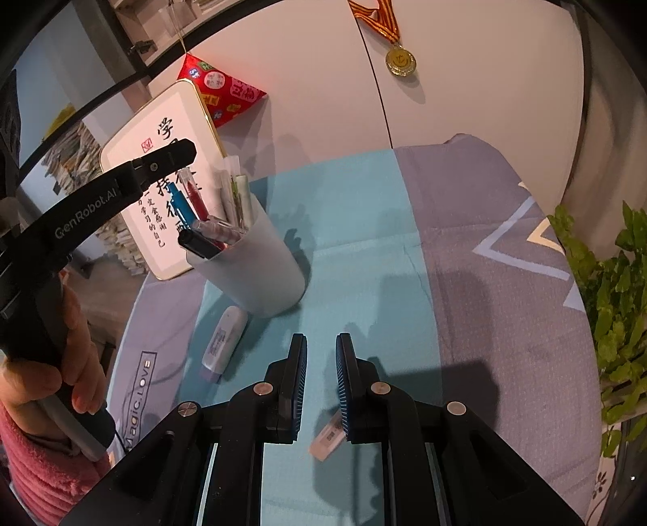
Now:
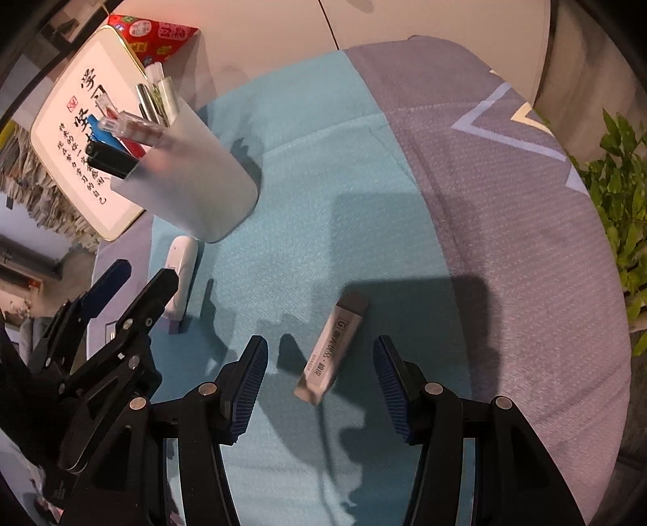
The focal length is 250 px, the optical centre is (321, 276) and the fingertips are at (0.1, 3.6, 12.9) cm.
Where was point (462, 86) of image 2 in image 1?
[490, 205]
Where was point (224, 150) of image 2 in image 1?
[282, 244]
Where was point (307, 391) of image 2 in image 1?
[318, 450]
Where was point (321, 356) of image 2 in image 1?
[334, 427]
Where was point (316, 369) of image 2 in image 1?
[328, 436]
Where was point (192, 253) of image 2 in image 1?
[242, 322]
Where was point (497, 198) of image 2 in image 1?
[496, 320]
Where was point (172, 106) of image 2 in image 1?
[248, 210]
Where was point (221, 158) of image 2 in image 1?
[281, 258]
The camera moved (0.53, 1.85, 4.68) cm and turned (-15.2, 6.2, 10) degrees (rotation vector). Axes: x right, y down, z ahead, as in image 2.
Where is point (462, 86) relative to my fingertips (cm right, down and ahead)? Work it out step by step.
Match in image 1: (490, 205)
Lens distortion: too large to triangulate
Estimated depth ≈ 15.8 cm
Right of the camera ≈ 13.6 cm
Down from the camera ≈ -18.2 cm
From the fingertips = (right, down, depth) - fingertips = (13.6, -18.2, 15.8) - (0.1, 3.6, 12.9) = (13.5, -21.8, 2.9) cm
If I closed now, would that point be between the fingertips? no
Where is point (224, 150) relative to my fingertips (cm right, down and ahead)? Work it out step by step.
Match in image 1: (282, 244)
Lens distortion: too large to triangulate
Estimated depth ≈ 14.5 cm
Right of the camera ≈ -6.6 cm
Down from the camera ≈ -8.5 cm
From the fingertips = (right, down, depth) - fingertips = (-6.6, -8.5, 14.5) - (0.1, 3.6, 12.9) = (-6.7, -12.1, 1.6) cm
If I closed now, would that point be between the fingertips? no
